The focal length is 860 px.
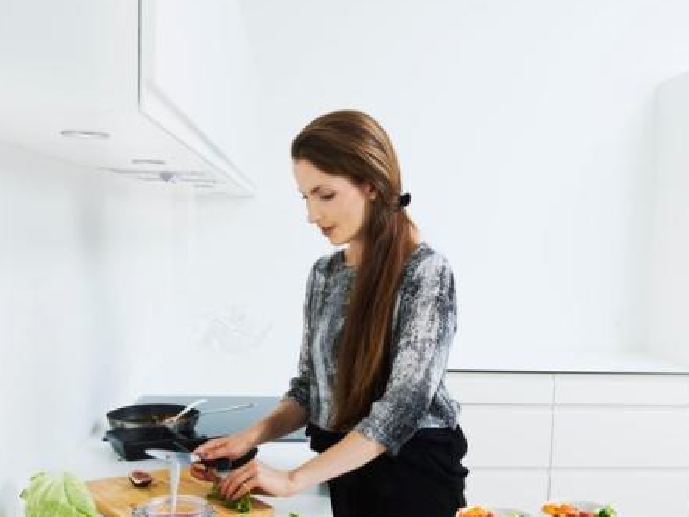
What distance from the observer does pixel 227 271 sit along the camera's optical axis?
12.0 feet

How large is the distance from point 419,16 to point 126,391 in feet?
6.56

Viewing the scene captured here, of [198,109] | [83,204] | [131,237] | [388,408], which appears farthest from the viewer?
[131,237]

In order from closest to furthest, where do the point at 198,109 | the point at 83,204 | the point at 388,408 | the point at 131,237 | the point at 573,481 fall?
1. the point at 198,109
2. the point at 388,408
3. the point at 83,204
4. the point at 131,237
5. the point at 573,481

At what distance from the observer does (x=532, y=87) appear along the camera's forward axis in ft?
12.2

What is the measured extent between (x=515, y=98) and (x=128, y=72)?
3.00m

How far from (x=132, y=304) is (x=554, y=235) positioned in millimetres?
1888

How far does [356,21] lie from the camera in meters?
3.65

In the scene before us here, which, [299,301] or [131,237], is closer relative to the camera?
[131,237]

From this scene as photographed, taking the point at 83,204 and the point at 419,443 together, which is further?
the point at 83,204

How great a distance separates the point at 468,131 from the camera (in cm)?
371

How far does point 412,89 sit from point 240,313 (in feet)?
3.91

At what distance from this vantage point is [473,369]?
10.6 ft

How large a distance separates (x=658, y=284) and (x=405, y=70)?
1419mm

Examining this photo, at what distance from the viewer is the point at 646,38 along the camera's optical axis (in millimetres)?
3737

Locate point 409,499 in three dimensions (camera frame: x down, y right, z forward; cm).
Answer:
(50, 14, 174)

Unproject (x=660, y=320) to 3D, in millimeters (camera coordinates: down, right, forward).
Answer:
(266, 1353, 3628)

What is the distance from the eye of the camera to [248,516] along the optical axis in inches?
60.1

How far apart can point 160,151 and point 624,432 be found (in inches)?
95.7

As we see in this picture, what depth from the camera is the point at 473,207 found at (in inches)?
146

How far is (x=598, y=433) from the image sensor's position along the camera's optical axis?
3269 millimetres

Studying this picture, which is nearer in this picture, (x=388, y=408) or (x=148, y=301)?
(x=388, y=408)

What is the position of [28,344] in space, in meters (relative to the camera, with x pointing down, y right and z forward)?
(0.17, -0.61, 1.66)
